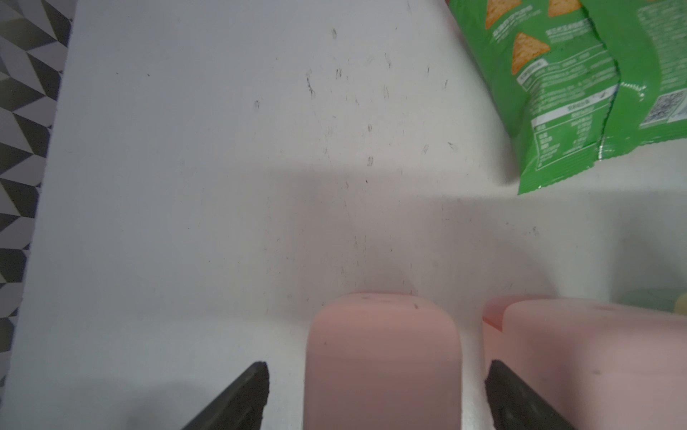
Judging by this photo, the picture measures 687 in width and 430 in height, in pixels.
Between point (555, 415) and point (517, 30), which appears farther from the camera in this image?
point (517, 30)

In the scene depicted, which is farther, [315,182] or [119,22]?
[119,22]

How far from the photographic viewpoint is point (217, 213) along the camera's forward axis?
17.4 centimetres

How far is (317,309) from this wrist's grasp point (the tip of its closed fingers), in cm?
7.2

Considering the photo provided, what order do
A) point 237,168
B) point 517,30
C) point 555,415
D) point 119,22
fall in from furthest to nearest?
1. point 119,22
2. point 237,168
3. point 517,30
4. point 555,415

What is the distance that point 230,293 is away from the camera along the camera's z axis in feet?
0.54

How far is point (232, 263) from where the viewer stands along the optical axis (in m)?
0.17

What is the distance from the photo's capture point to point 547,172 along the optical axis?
0.15 meters

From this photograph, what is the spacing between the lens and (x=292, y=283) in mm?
164

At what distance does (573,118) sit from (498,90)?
0.05 meters

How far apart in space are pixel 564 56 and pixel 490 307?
0.468ft

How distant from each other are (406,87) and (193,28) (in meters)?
0.18

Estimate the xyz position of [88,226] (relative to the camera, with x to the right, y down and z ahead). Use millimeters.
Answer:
(-206, -3, 179)

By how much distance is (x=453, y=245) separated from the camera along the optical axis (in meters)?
0.16

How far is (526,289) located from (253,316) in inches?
7.07

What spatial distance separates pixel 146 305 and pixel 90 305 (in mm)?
42

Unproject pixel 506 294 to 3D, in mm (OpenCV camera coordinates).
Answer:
(91, 38, 154)

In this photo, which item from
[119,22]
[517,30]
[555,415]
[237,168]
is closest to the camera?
[555,415]

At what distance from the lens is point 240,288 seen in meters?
0.17

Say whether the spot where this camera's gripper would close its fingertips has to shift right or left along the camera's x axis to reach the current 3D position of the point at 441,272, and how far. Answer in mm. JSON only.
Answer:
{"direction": "right", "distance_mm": 51}

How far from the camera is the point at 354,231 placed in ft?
0.54

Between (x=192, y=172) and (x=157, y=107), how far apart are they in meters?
0.06

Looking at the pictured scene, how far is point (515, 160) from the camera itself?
6.49 inches

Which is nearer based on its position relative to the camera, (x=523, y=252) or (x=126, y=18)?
(x=523, y=252)

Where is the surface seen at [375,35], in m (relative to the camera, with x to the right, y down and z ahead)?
(0.009, -0.140, 0.185)

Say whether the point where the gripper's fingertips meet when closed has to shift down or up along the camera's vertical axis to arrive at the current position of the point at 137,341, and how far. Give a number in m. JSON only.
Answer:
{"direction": "down", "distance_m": 0.022}

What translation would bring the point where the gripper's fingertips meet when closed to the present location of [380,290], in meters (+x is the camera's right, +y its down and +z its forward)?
(0.011, -0.013, 0.065)
